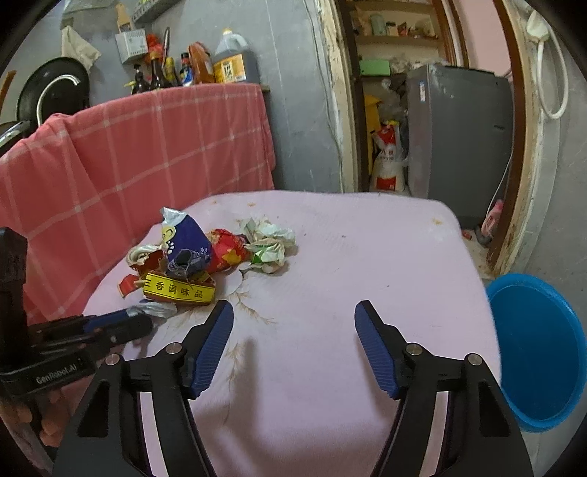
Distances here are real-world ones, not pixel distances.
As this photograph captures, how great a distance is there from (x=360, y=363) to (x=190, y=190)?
42.9cm

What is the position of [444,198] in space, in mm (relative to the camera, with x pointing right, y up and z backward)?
(770, 233, -928)

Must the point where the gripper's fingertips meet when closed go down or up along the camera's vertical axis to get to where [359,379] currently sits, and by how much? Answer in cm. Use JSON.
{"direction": "down", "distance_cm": 4.2}

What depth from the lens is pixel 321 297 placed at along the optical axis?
6.56 inches

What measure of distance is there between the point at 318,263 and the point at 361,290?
0.169 ft

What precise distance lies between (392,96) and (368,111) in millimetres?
239

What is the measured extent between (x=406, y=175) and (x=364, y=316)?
64.01 inches

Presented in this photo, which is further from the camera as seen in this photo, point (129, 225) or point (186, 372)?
point (129, 225)

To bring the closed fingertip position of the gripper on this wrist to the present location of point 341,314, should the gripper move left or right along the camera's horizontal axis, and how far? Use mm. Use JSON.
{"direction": "right", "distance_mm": 34}

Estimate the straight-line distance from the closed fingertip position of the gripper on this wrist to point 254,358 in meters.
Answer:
0.044

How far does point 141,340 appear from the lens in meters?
0.147

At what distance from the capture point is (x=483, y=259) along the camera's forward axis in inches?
30.52

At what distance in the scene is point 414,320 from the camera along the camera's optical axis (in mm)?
134

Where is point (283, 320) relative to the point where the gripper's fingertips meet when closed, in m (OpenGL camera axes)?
(-0.006, -0.016, -0.022)

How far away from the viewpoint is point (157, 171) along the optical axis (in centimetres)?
33.0

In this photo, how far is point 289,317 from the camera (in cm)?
15.3

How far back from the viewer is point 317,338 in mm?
137

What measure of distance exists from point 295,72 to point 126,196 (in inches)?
23.51

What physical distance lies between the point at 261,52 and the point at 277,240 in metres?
0.707

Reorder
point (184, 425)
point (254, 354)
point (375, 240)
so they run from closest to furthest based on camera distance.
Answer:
point (184, 425) → point (254, 354) → point (375, 240)

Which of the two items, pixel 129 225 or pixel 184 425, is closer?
pixel 184 425

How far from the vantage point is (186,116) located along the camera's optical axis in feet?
1.137

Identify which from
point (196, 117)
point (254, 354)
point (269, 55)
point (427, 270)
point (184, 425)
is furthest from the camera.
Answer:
point (269, 55)

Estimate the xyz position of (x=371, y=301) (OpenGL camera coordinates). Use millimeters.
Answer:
(59, -41, -155)

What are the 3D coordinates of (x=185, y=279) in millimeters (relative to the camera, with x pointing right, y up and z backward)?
(-84, -27, -164)

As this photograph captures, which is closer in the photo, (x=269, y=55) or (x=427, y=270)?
(x=427, y=270)

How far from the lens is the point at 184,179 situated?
395 mm
